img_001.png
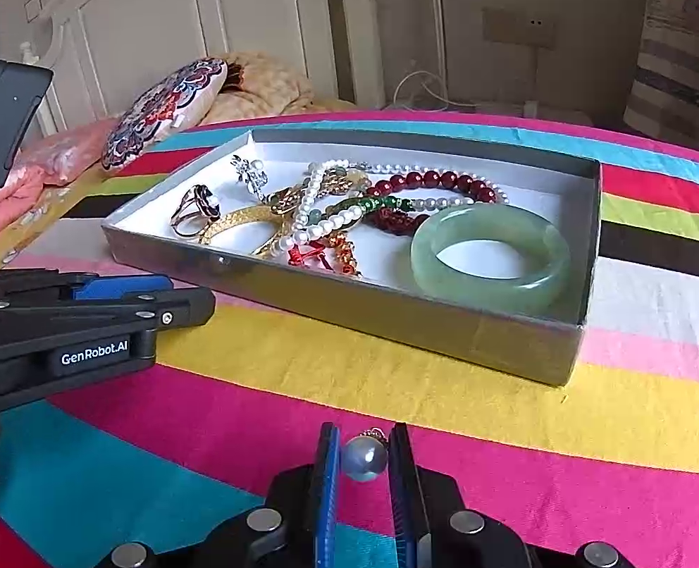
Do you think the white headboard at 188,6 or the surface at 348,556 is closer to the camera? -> The surface at 348,556 is nearer.
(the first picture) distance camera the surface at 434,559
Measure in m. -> Around 0.064 meters.
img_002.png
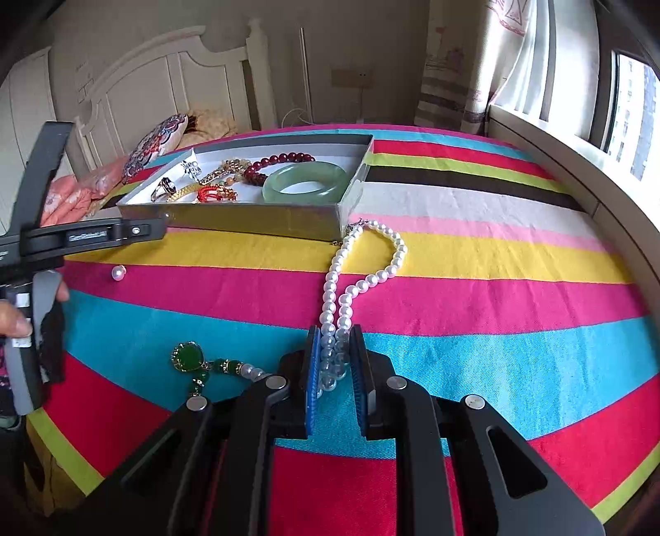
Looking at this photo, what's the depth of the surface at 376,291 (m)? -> It's 0.153 meters away.
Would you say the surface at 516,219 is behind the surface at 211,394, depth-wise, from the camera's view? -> Yes
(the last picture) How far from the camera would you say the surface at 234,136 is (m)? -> Estimated at 0.455 meters.
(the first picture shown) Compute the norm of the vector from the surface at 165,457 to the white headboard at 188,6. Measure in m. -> About 1.345 meters.
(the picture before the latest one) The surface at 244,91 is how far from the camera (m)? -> Around 0.983 meters.
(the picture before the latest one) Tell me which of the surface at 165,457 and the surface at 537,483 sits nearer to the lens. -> The surface at 537,483 is closer.
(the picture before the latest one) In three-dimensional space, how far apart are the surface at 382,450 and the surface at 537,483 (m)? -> About 0.057 meters.
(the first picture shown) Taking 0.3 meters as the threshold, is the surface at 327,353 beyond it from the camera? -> No
